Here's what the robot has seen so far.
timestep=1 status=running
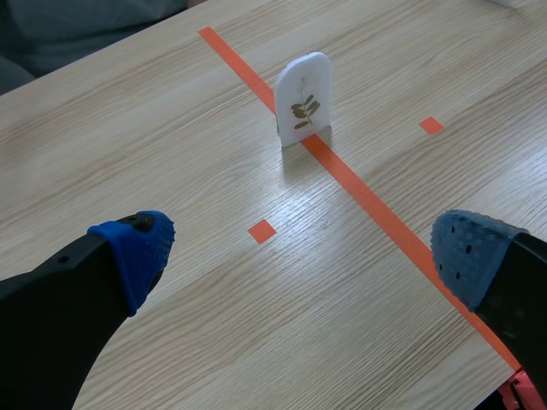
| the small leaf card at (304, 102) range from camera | 33 cm |
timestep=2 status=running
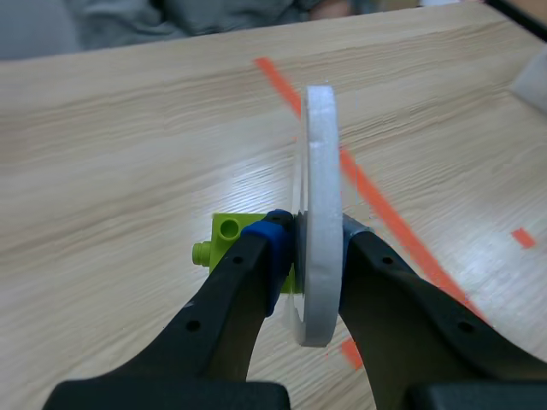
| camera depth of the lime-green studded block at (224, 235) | 16 cm |
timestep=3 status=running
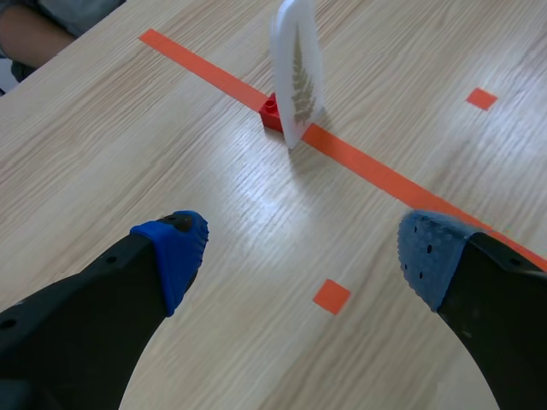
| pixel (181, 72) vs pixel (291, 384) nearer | pixel (291, 384) |
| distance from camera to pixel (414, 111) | 29 cm |
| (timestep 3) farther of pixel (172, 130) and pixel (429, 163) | pixel (172, 130) |
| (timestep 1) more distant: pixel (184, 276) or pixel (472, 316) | pixel (184, 276) |
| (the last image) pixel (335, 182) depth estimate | 27 cm |
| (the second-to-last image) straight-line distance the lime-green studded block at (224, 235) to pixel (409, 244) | 20 cm |
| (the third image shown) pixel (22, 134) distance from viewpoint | 33 cm |
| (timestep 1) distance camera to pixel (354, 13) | 47 cm |
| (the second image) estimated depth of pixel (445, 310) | 8 cm |
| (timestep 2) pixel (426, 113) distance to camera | 41 cm |
